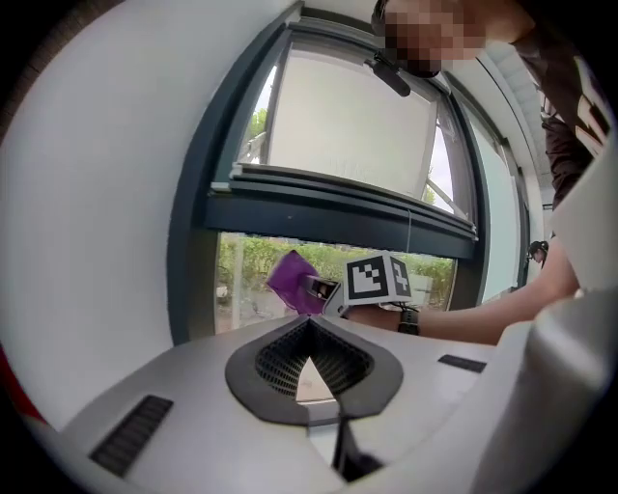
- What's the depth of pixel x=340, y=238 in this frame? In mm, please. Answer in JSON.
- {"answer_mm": 276}
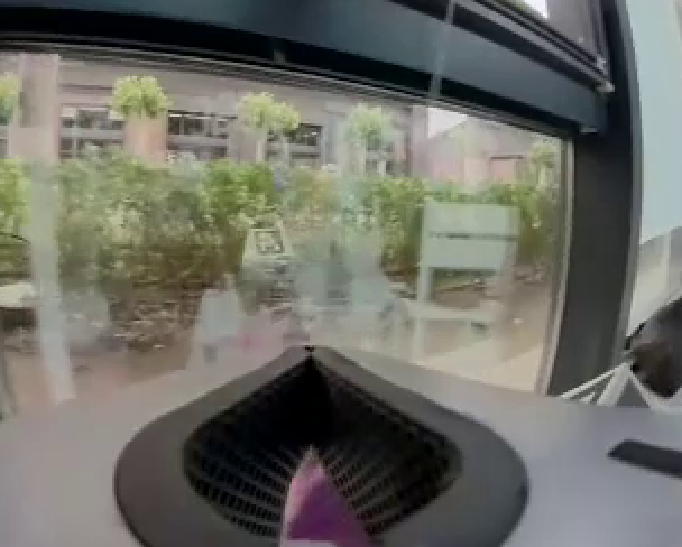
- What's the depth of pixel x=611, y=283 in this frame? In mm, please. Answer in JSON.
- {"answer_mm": 546}
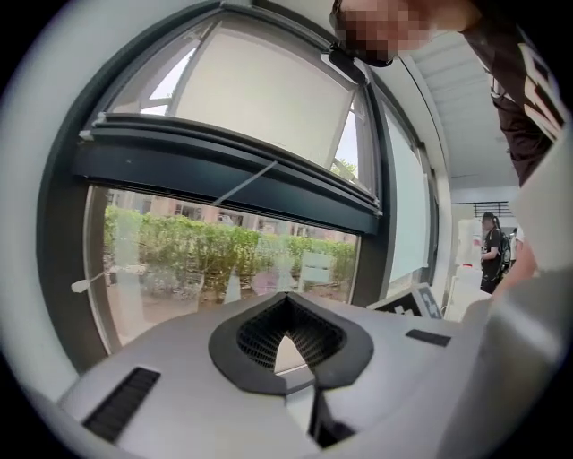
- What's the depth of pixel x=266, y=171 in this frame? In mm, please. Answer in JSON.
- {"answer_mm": 237}
